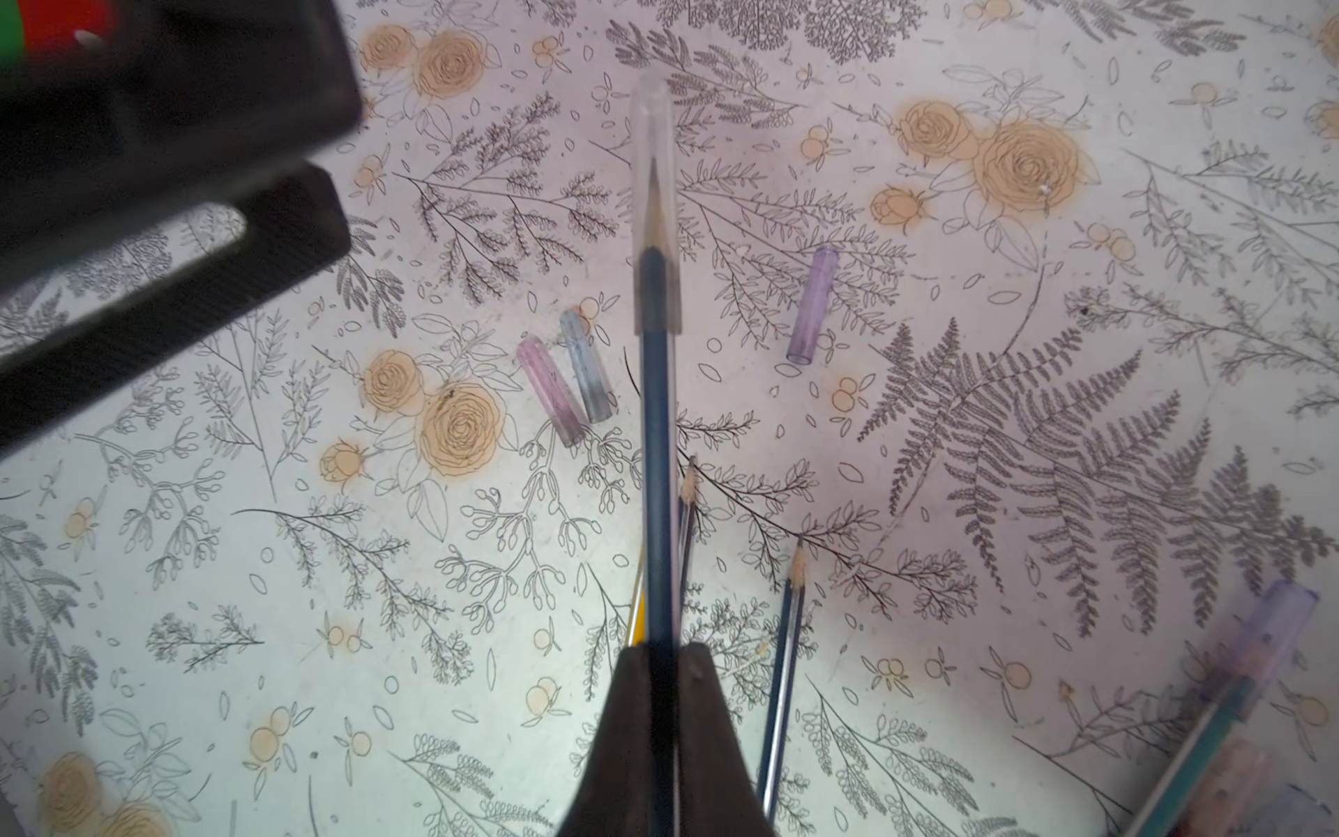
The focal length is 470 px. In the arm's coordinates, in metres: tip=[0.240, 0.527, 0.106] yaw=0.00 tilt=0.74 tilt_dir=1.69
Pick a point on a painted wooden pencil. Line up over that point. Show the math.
Painted wooden pencil: pixel (792, 602)
Spot straight below the gripper: (688, 619)
Gap right in the picture ≈ 0.038 m
Gap up in the picture ≈ 0.007 m
Picture right, in the arm's axes = (cos(yaw), sin(yaw)) = (cos(0.00), sin(0.00)) = (1.000, 0.000)
Picture up, in the arm's axes = (-sin(yaw), cos(yaw)) = (0.000, 1.000)
Move = gap right × picture right + gap up × picture up = 0.038 × (1.000, 0.000) + 0.007 × (0.000, 1.000) = (0.038, 0.007) m
Target = tip + move = (0.240, 0.527) + (0.038, 0.007) = (0.278, 0.534) m
Distance to move = √(0.038² + 0.007²) = 0.039 m
Lined up before moving (within 0.02 m)? 0.039 ≥ 0.02, so no
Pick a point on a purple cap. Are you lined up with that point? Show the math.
Purple cap: pixel (825, 259)
Spot straight below the gripper: (688, 619)
Gap right in the picture ≈ 0.058 m
Gap up in the picture ≈ 0.131 m
Picture right, in the arm's axes = (cos(yaw), sin(yaw)) = (cos(0.00), sin(0.00)) = (1.000, 0.000)
Picture up, in the arm's axes = (-sin(yaw), cos(yaw)) = (0.000, 1.000)
Move = gap right × picture right + gap up × picture up = 0.058 × (1.000, 0.000) + 0.131 × (0.000, 1.000) = (0.058, 0.131) m
Target = tip + move = (0.240, 0.527) + (0.058, 0.131) = (0.298, 0.658) m
Distance to move = √(0.058² + 0.131²) = 0.143 m
Lined up (within 0.02 m)? 0.143 ≥ 0.02, so no
